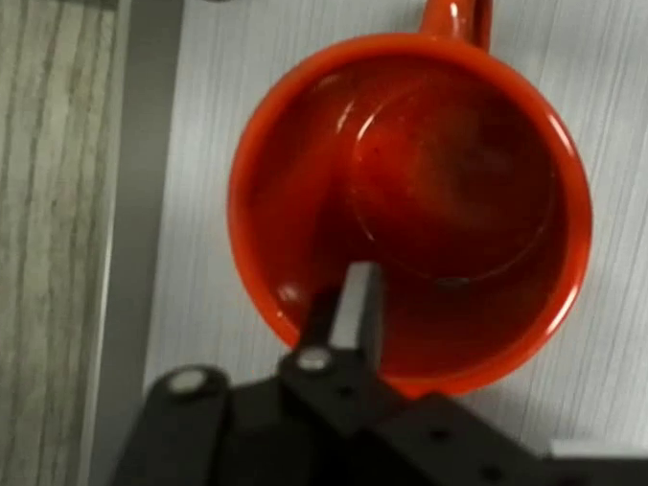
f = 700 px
Q1. between the wood-patterned tray located at (146, 152) and the cup located at (418, 180) which is further from camera
Use a full sentence.
A1. Comparing how far the wood-patterned tray located at (146, 152) and the cup located at (418, 180) are from the camera, the farther is the wood-patterned tray.

Q2. The spot at pixel (28, 14) closer than the spot at pixel (356, 275)?
A2. No

Q3. What's the distance to the spot at pixel (101, 305) from the camera position? Use a full sentence.
A3. From where the picture was taken, the spot at pixel (101, 305) is about 11 in away.

Q4. Depth to the spot at pixel (18, 33), please. Use a full sentence.
A4. Along the camera's viewing axis, the spot at pixel (18, 33) is 12 in out.

